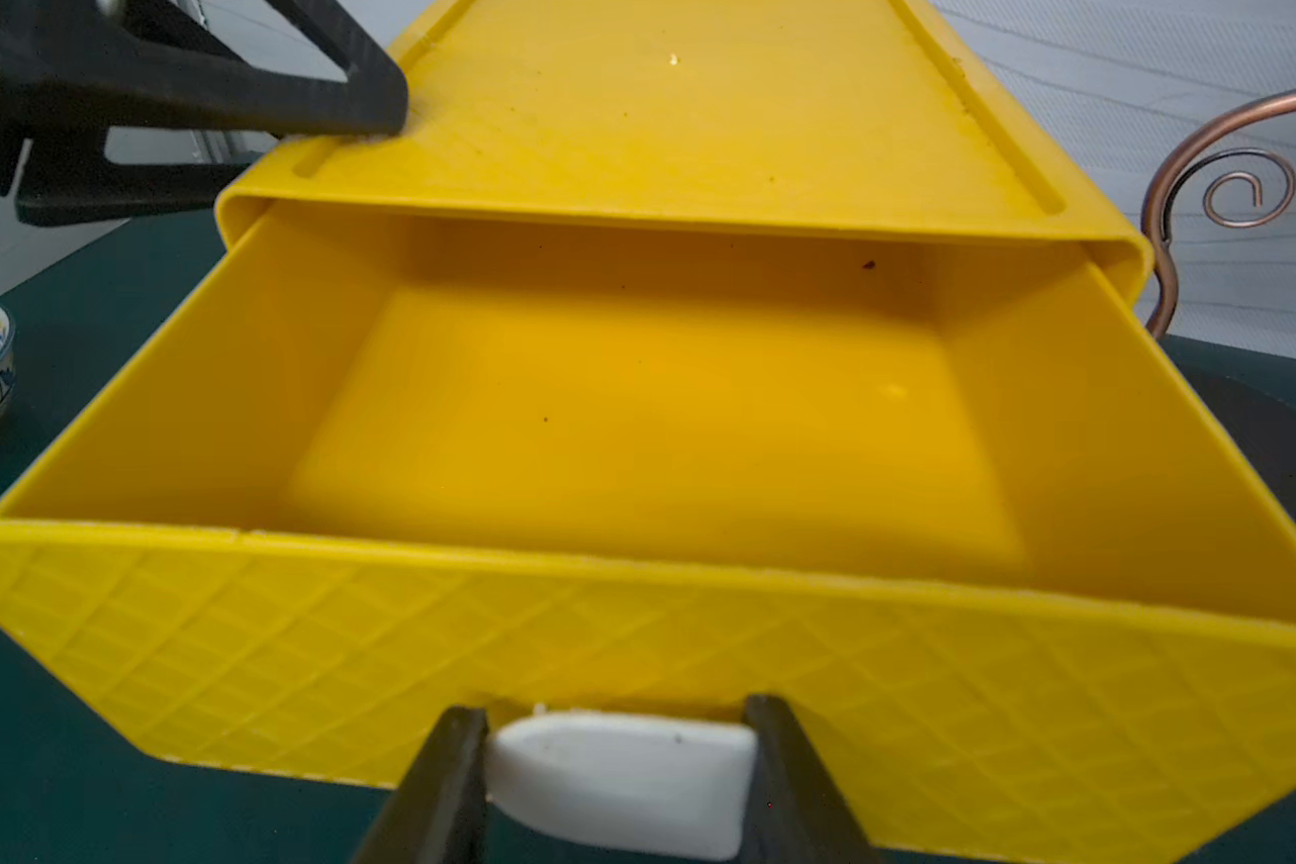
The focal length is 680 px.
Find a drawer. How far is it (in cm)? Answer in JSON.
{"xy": [336, 647], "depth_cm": 8.7}
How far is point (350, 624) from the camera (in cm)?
8.4
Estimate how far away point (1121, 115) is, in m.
0.428
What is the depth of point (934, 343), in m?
0.202
